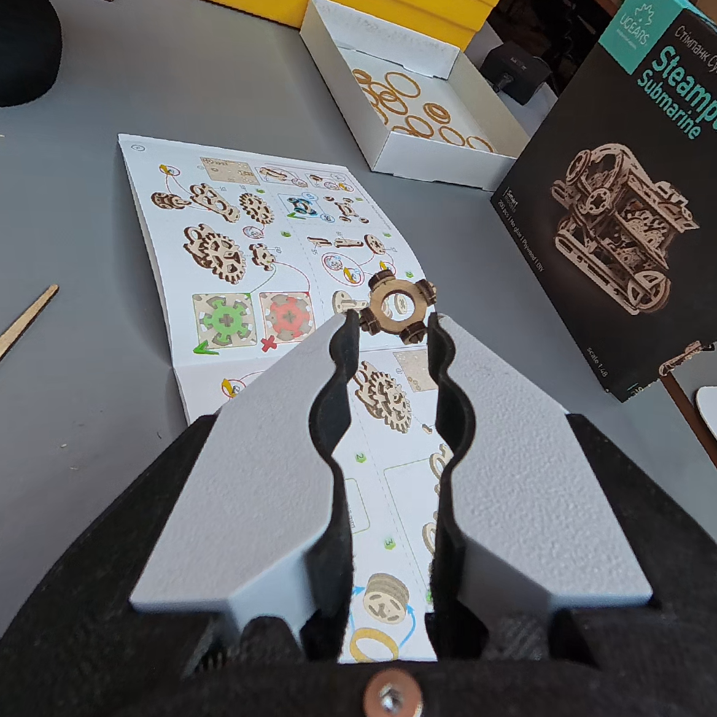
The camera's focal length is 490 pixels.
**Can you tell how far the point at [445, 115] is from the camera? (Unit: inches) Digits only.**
18.5

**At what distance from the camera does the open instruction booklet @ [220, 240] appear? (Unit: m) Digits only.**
0.241

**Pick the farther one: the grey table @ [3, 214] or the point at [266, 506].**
grey table @ [3, 214]

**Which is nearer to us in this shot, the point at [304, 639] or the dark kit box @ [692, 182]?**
point at [304, 639]

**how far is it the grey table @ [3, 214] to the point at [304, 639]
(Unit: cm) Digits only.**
21.2

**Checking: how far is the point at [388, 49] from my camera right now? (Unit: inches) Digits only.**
18.8

